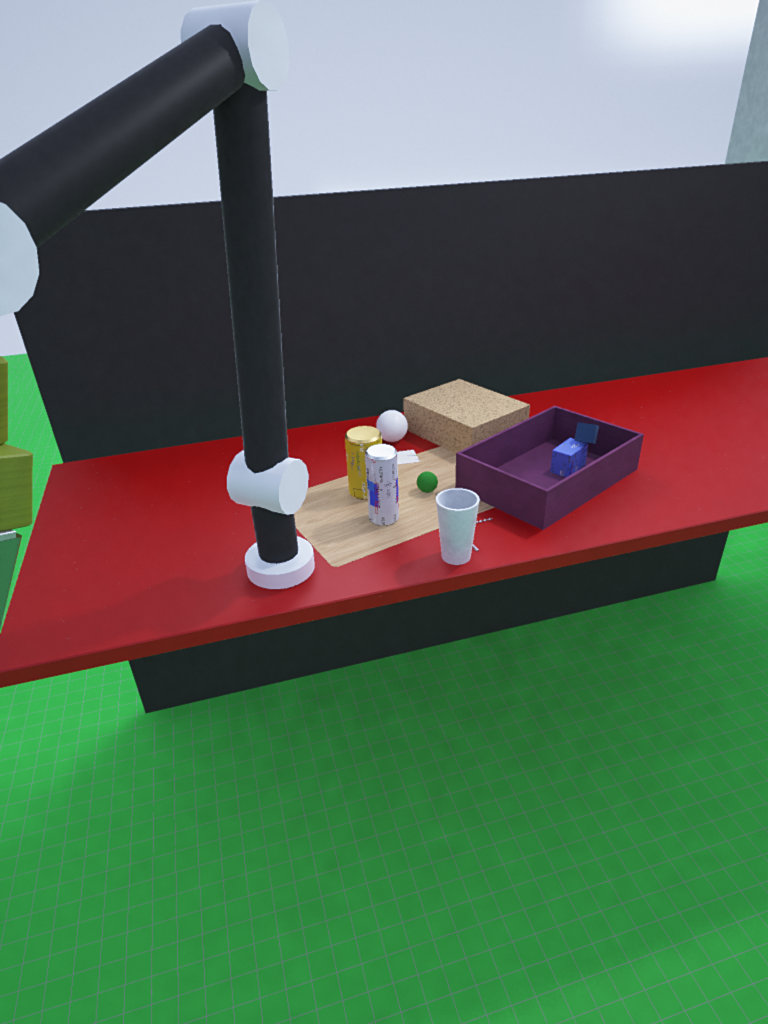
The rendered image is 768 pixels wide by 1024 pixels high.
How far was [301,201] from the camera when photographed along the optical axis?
139.2 centimetres

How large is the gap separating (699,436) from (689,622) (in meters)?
1.054

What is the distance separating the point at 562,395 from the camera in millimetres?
1605

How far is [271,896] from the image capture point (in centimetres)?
150.0

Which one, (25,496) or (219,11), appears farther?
(219,11)

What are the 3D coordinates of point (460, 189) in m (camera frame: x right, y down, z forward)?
(0.171, -0.719, 1.470)

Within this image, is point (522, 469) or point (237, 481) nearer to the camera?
point (237, 481)

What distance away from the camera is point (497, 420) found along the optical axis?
1.330 metres

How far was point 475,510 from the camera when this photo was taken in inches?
38.84

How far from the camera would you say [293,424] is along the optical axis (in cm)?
164.0

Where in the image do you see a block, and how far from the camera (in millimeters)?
(586, 433), 1245 millimeters

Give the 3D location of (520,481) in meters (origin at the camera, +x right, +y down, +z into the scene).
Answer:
(0.229, -0.051, 1.105)

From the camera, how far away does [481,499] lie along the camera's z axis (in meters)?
1.194

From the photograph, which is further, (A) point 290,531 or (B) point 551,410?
(B) point 551,410

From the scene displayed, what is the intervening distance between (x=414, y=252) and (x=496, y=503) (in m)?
0.685

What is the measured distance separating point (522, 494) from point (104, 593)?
686 millimetres

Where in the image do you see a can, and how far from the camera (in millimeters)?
[356, 457], 1167 millimeters

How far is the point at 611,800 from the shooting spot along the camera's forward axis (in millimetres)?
1673

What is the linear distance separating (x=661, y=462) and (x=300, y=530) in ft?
2.361
